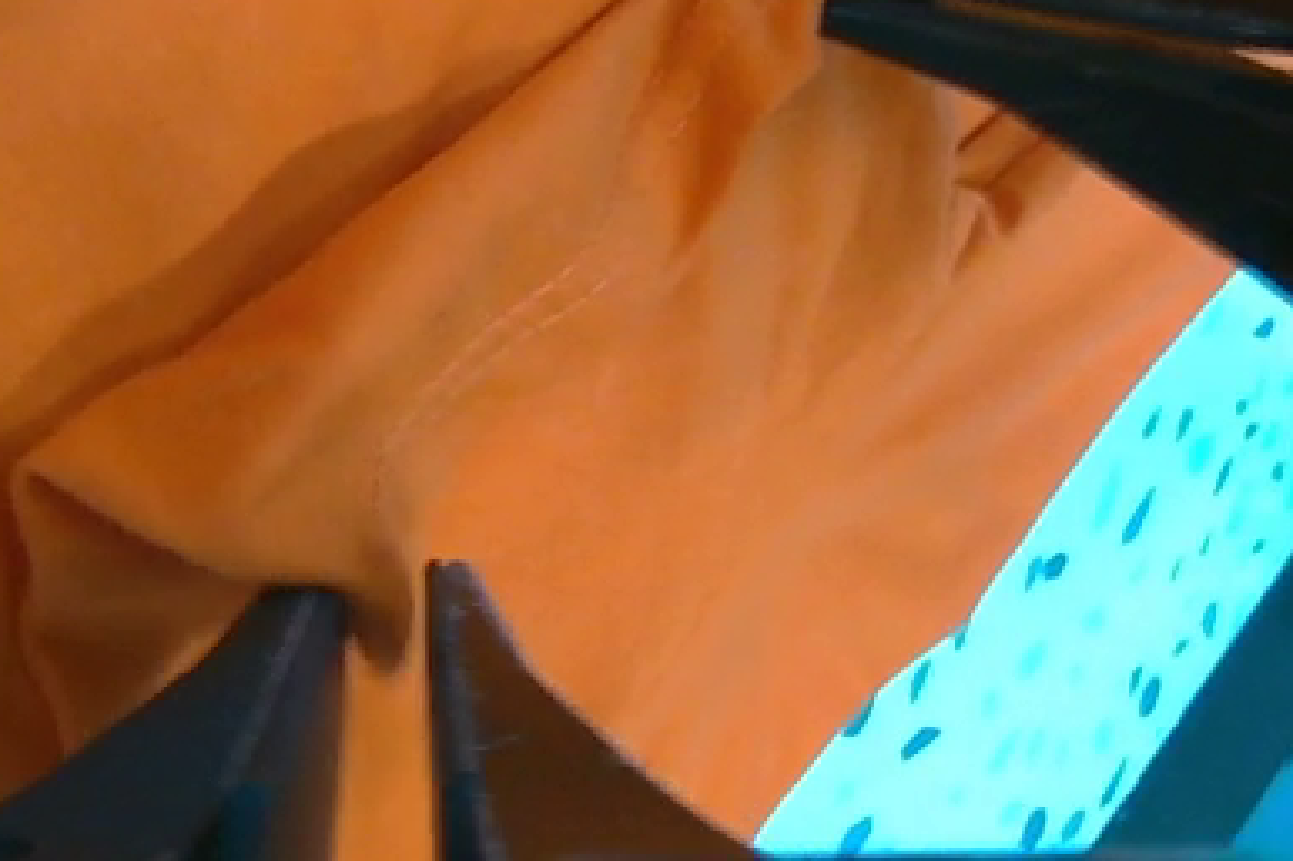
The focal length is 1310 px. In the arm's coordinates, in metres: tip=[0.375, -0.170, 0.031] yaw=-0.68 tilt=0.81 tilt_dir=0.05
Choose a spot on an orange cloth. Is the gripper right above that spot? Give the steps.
Orange cloth: pixel (102, 92)
Spot straight below the gripper: (381, 578)
Offset right in the image ≈ -0.021 m
Offset up in the image ≈ 0.054 m
Image right, in the arm's axes = (cos(yaw), sin(yaw)) = (cos(-0.68), sin(-0.68)) = (0.778, -0.629)
Image up, in the arm's axes = (-sin(yaw), cos(yaw)) = (0.629, 0.778)
Move = offset right × image right + offset up × image up = -0.021 × (0.778, -0.629) + 0.054 × (0.629, 0.778) = (0.018, 0.055) m
Goal = tip + move = (0.375, -0.170) + (0.018, 0.055) = (0.393, -0.115) m
Length of the move = √(0.018² + 0.055²) = 0.058 m
Lined up (within 0.02 m)? 0.058 ≥ 0.02, so no
